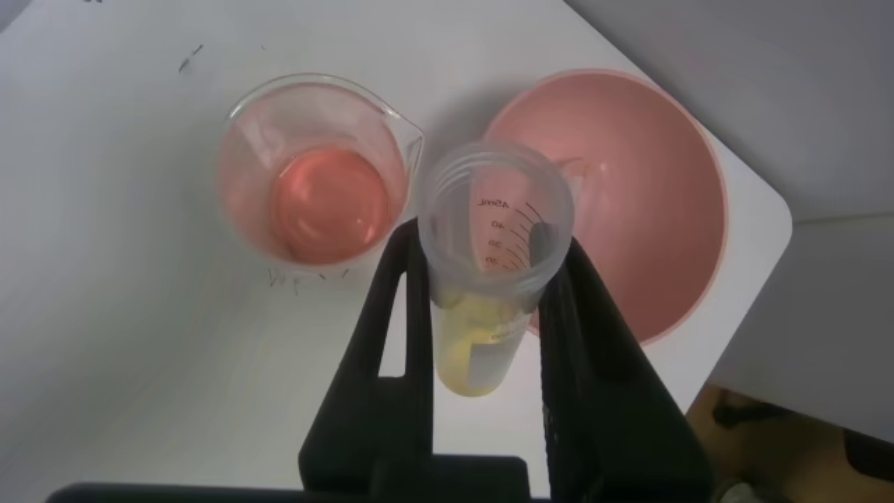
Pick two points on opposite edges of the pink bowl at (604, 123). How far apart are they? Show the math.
Actual size: about 14.3 cm
Opposite edges: (552, 77), (709, 287)
Apparent size = sqrt((709 - 552)^2 + (287 - 77)^2) = 262 px
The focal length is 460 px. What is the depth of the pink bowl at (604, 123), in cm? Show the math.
Depth = focal length * actual size / apparent size = 460 * 14.3 / 262 = 25.1 cm
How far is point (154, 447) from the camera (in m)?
0.260
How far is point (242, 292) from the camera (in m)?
0.272
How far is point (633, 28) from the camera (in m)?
0.302
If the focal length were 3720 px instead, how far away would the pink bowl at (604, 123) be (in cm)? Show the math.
Depth = focal length * actual size / apparent size = 3720 * 14.3 / 262 = 203.0 cm
